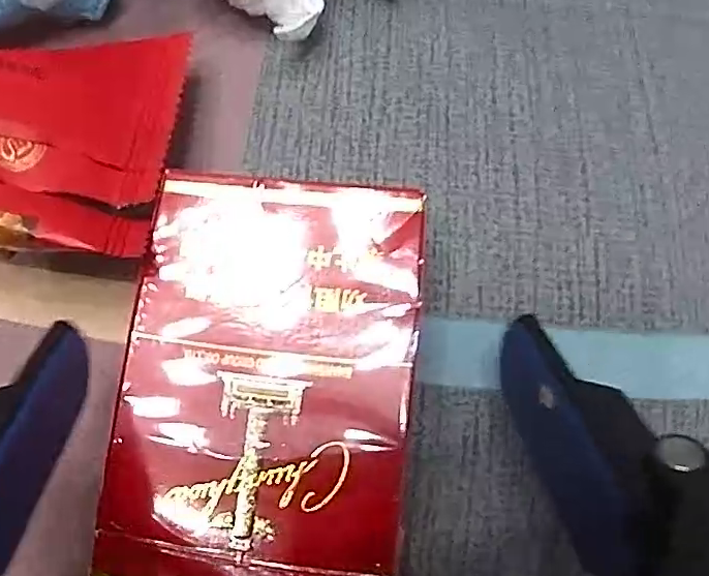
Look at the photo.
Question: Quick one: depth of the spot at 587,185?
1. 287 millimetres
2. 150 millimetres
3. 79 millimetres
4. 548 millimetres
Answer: 2.

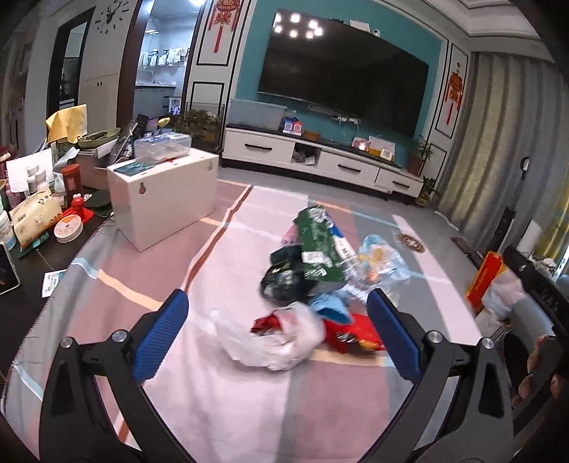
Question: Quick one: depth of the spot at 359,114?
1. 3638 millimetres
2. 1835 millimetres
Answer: 2.

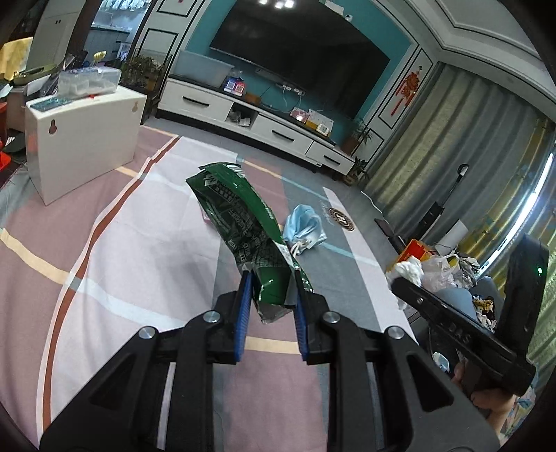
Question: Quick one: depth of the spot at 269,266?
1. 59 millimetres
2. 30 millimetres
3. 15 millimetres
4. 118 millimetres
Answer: 4.

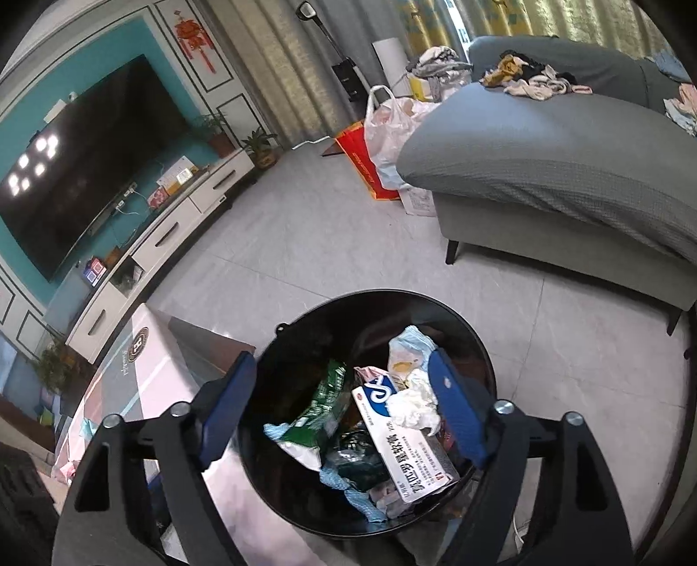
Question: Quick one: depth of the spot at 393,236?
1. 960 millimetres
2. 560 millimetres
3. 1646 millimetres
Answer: 1.

